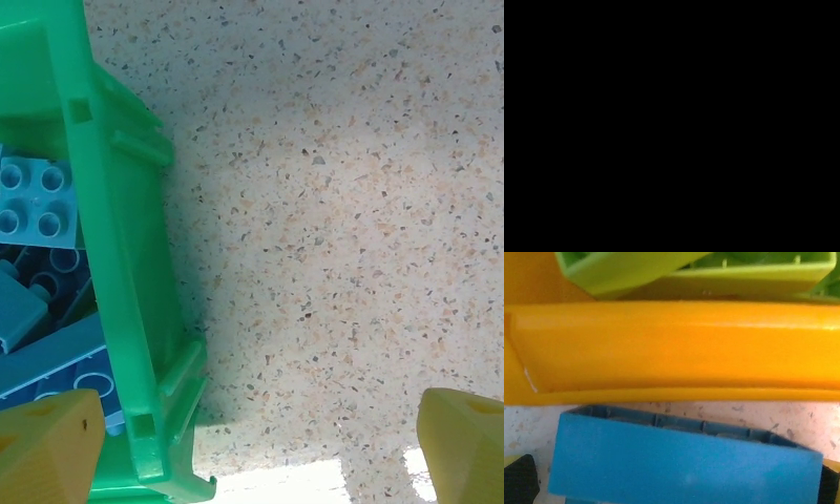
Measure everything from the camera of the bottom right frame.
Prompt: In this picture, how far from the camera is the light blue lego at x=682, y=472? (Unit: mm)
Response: approx. 67mm

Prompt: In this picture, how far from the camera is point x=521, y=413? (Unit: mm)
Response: approx. 95mm

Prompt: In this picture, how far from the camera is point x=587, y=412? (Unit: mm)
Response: approx. 86mm

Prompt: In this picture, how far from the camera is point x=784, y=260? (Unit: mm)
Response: approx. 78mm

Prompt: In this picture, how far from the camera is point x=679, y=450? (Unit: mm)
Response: approx. 67mm

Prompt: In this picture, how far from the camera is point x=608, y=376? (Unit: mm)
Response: approx. 61mm

